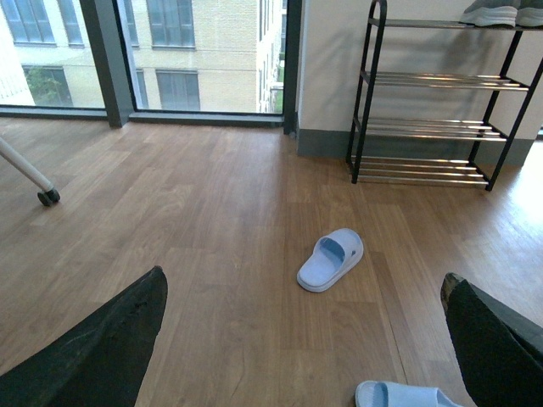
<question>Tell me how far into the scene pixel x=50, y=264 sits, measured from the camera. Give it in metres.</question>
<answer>Approximately 0.80 metres.</answer>
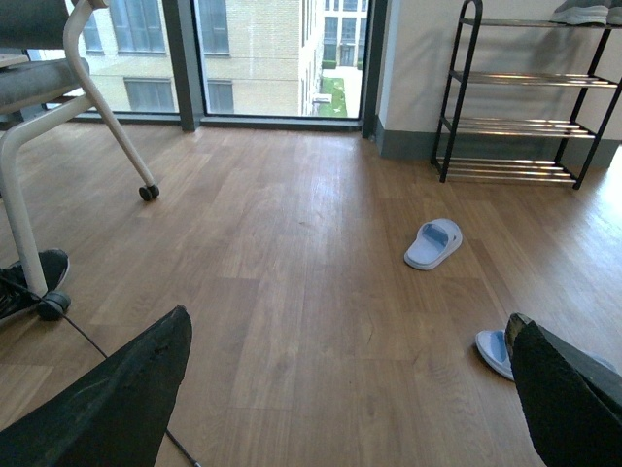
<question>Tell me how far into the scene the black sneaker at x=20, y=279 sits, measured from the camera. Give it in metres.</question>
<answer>Approximately 0.77 metres.</answer>
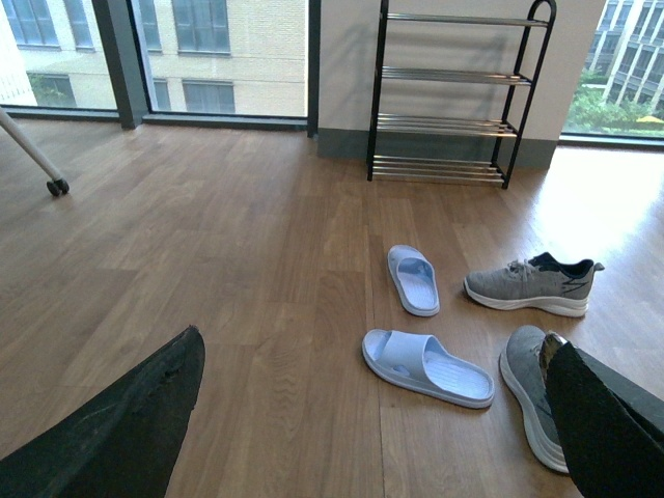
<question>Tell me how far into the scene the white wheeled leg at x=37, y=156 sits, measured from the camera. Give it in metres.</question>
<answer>Approximately 1.26 metres.</answer>
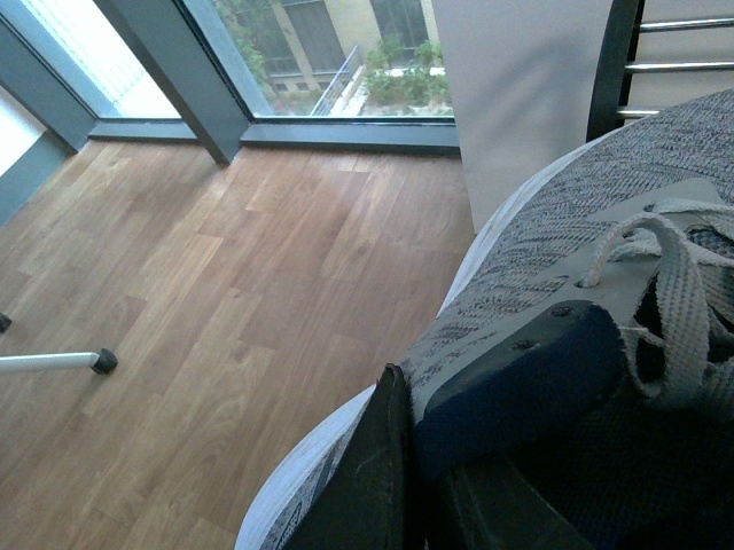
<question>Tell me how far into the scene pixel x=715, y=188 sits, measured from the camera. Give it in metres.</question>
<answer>Approximately 0.11 metres.</answer>
